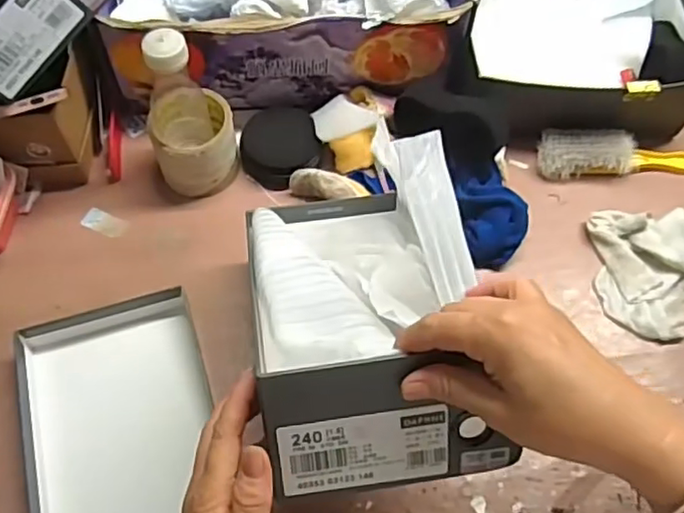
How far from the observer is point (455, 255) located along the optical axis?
1.345 feet

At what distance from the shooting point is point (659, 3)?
2.574ft

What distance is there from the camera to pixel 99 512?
0.543 m

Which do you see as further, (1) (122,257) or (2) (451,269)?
(1) (122,257)

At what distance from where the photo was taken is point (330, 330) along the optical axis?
412 mm

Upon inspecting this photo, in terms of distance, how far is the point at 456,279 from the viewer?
40.9 centimetres

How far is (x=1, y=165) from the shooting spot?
24.97 inches

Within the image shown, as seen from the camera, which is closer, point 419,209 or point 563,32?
point 419,209

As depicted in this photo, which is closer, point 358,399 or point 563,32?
point 358,399

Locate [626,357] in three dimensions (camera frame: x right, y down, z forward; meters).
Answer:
(0.275, 0.098, 0.633)

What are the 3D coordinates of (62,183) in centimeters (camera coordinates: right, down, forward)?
(-31.3, -8.1, 69.4)

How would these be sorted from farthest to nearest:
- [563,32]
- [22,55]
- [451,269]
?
1. [563,32]
2. [22,55]
3. [451,269]

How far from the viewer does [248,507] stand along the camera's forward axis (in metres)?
0.337

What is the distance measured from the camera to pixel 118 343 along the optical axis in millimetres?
610

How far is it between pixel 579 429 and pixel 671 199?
0.509 meters

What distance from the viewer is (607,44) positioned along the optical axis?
2.490 feet

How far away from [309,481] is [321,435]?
0.110ft

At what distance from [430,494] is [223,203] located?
1.200ft

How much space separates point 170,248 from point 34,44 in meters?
0.241

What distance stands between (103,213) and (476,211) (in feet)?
1.320

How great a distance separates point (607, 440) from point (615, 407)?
16 mm

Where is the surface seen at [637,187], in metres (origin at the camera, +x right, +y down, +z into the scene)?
(0.330, -0.077, 0.731)

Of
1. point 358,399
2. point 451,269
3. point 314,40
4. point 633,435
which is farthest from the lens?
point 314,40
